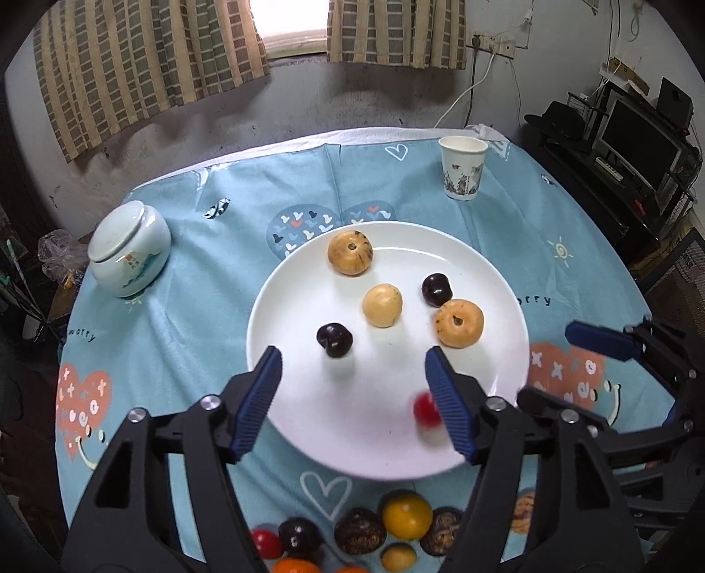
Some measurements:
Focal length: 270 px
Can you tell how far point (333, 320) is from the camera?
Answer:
It's about 25.7 centimetres away.
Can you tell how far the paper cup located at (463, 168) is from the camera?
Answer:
It's about 32.3 centimetres away.
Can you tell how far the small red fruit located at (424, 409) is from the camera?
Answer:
It's about 18.5 centimetres away.
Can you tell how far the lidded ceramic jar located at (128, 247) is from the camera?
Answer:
It's about 24.2 centimetres away.
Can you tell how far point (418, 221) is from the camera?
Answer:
It's about 33.8 centimetres away.
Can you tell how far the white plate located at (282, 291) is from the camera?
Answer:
It's about 25.7 centimetres away.
